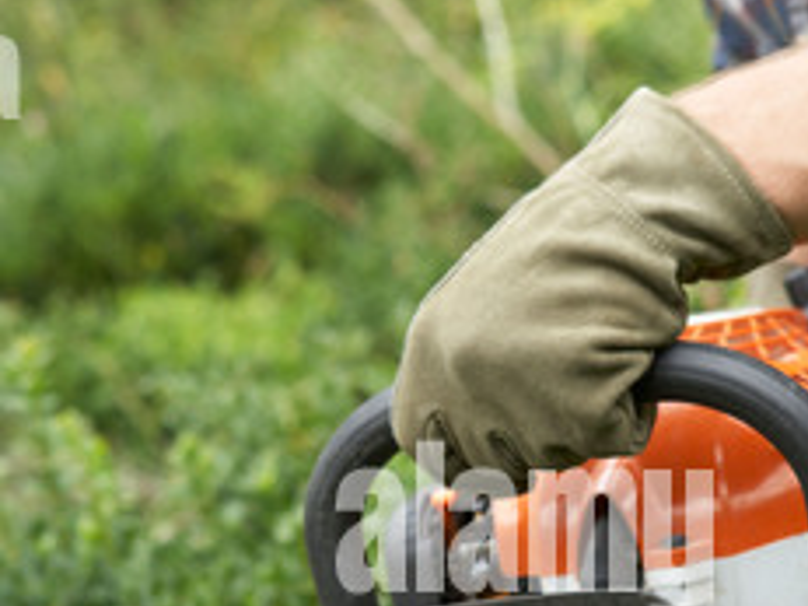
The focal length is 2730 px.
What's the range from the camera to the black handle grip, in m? 1.068
